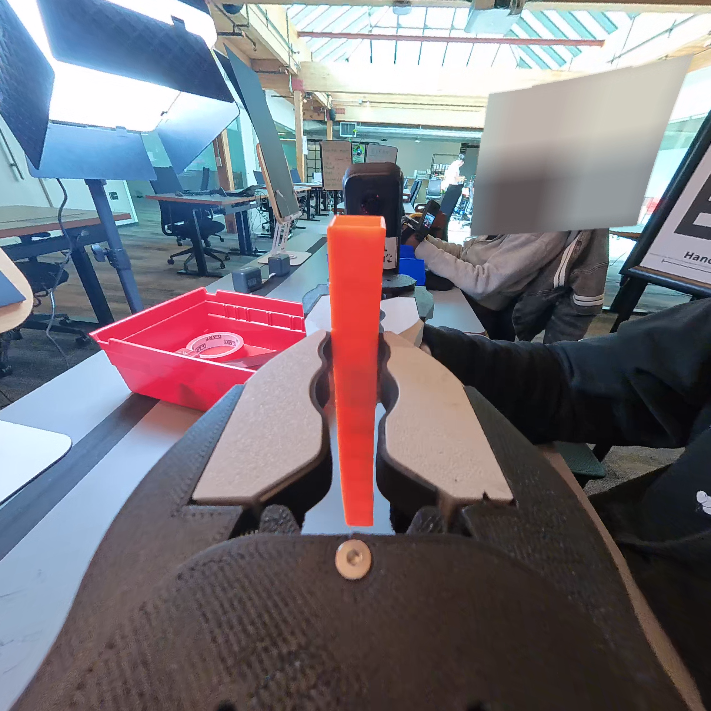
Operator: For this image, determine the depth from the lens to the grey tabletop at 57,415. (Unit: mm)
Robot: ~405 millimeters
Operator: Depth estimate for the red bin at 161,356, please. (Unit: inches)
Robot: ~14.6 inches
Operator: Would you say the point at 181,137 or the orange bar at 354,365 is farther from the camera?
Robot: The point at 181,137
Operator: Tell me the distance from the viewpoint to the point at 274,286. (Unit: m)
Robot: ~0.902 meters
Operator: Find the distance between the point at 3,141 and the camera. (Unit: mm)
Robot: ~3535 millimeters
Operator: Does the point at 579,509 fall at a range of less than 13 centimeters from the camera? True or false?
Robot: True
